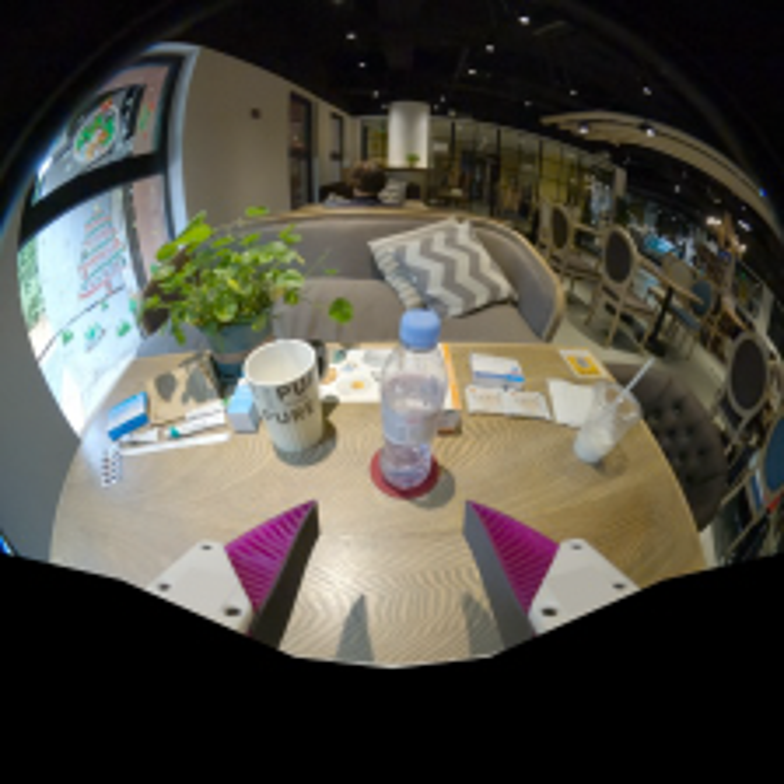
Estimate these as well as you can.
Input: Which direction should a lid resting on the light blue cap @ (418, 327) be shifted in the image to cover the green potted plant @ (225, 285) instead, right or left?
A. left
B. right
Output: A
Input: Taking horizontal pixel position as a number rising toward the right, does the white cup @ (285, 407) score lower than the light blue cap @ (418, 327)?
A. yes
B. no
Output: A
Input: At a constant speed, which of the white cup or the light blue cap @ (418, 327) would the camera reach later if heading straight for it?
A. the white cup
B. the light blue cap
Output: A
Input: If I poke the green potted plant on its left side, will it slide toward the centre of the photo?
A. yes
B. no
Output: A
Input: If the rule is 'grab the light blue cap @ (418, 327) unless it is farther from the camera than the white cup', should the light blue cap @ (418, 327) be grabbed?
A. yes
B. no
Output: A
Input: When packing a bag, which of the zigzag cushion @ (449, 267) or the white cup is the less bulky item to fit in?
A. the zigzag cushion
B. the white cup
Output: B
